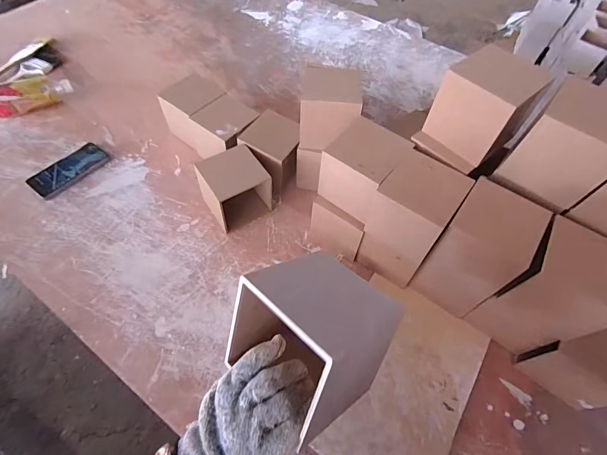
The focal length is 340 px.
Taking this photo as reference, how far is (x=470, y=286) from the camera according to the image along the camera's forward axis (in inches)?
20.84

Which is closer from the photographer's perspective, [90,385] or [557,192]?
[557,192]

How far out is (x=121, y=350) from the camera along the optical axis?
0.570 m

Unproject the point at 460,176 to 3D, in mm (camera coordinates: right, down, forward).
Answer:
(239, -78, 519)

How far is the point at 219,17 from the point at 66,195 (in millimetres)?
762

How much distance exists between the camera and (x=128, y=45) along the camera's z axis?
1037 mm

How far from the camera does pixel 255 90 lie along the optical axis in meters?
0.947

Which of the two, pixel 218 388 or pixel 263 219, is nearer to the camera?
pixel 218 388

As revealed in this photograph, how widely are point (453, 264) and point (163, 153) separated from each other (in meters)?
0.678

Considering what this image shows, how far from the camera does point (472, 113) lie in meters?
0.486

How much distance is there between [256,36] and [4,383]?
4.908 feet

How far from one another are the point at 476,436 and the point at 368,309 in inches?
15.14

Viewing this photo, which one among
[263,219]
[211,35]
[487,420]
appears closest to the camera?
[487,420]

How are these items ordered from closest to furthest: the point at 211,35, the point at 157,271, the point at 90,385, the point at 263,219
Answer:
the point at 157,271 < the point at 263,219 < the point at 211,35 < the point at 90,385

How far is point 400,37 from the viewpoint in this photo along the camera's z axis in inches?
43.87

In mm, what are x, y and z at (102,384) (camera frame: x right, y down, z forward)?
(-710, 554, 1204)

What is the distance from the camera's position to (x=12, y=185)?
2.419 ft

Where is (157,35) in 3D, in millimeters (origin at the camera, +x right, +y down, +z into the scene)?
(-457, -602, 1070)

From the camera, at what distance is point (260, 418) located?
0.927 ft

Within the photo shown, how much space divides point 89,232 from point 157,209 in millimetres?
136

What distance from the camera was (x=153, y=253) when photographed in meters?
0.675

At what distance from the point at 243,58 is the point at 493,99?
0.804 metres

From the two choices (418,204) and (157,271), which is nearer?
(418,204)
